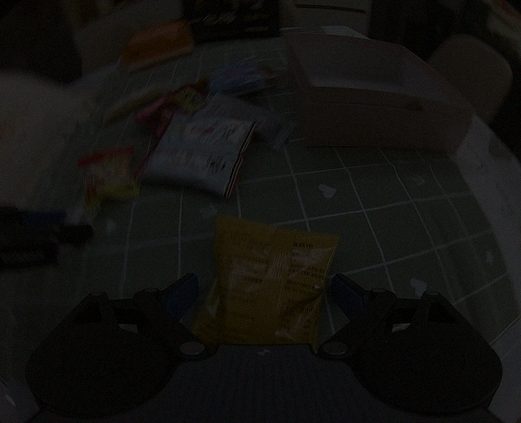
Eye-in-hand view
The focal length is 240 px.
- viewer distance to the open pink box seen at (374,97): 0.179 m
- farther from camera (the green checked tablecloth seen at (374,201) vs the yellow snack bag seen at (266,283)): the green checked tablecloth
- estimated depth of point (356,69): 0.313 m
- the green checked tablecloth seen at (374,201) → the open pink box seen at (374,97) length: 0.094 m
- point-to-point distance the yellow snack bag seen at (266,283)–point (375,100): 0.180 m
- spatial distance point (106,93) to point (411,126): 0.529 m
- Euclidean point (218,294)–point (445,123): 0.270 m
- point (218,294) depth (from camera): 0.139 m
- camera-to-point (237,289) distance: 0.133 m
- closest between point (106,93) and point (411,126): point (411,126)
